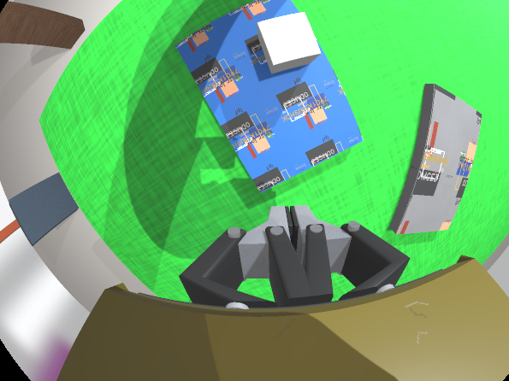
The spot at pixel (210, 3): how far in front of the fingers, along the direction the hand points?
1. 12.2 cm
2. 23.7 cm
1. 12.2 cm
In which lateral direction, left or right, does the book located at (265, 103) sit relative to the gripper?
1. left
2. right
1. left
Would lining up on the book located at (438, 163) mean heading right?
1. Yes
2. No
1. Yes
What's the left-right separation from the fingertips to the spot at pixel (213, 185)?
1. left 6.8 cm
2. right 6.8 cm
1. left 6.8 cm
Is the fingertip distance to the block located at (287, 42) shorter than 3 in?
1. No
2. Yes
1. No
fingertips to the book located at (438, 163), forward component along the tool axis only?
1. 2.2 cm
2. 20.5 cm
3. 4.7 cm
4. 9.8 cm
4. 9.8 cm
